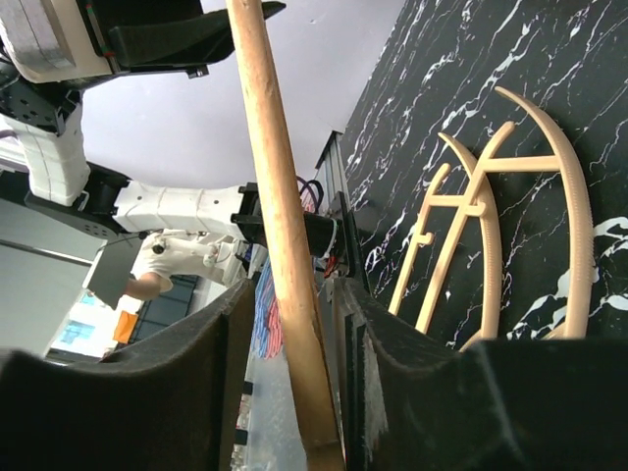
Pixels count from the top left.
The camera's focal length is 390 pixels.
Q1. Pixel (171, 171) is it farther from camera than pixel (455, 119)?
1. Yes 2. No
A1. 1

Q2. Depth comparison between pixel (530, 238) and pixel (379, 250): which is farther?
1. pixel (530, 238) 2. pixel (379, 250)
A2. 2

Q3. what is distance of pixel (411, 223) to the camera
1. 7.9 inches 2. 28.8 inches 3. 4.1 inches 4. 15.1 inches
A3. 4

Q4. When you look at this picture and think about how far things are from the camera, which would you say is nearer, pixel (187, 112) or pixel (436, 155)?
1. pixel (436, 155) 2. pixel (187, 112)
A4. 1

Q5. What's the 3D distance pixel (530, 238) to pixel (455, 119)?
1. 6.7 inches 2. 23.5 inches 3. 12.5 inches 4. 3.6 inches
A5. 1

